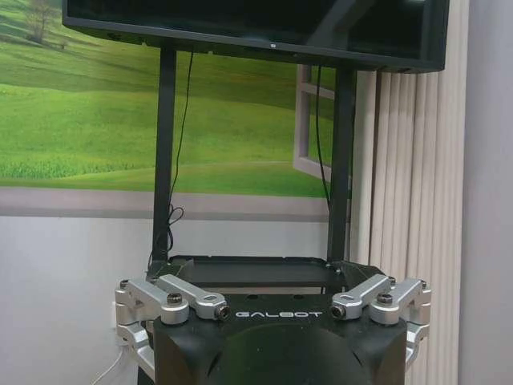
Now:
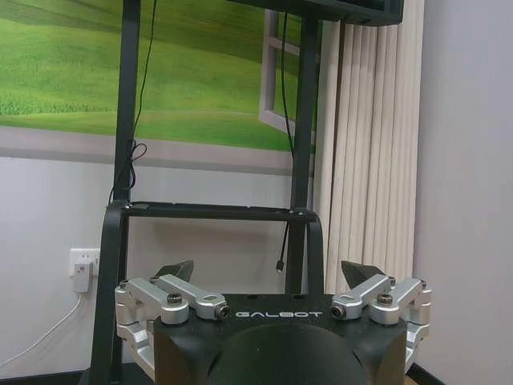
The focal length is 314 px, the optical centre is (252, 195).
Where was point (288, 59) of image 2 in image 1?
[322, 104]
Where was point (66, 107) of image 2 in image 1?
[107, 167]
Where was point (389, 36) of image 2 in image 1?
[430, 80]
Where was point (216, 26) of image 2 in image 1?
[248, 77]
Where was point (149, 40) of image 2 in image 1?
[185, 96]
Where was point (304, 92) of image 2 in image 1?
[340, 143]
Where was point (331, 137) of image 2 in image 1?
[369, 186]
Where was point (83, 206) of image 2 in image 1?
[124, 261]
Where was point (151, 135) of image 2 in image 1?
[188, 189]
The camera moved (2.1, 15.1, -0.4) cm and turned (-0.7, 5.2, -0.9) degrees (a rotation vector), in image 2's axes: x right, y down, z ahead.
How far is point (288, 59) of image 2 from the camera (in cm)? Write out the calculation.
In image 1: (322, 104)
Lens distortion: small
With the camera's turn undone = (322, 104) rotated by (0.7, -5.2, 0.9) degrees = (294, 102)
Parallax in y = 102 - 59 = 43 px
Pixels from centre = 102 - 195 = -93 px
Depth = (focal length × move down - pixels from centre × move ahead) / parallax = (314 × 15.1 - (-93) × (-0.4)) / 43 = (4741.4 - 37.2) / 43 = 4704.2 / 43 = 109.4 cm
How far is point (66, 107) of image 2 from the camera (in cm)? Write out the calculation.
In image 1: (107, 167)
Lens distortion: small
With the camera's turn undone = (107, 167) rotated by (0.7, -5.2, 0.9) degrees = (71, 159)
Parallax in y = 159 - 107 = 52 px
Pixels from centre = 159 - 195 = -36 px
Depth = (focal length × move down - pixels from centre × move ahead) / parallax = (314 × 15.1 - (-36) × (-0.4)) / 52 = (4741.4 - 14.4) / 52 = 4727 / 52 = 90.9 cm
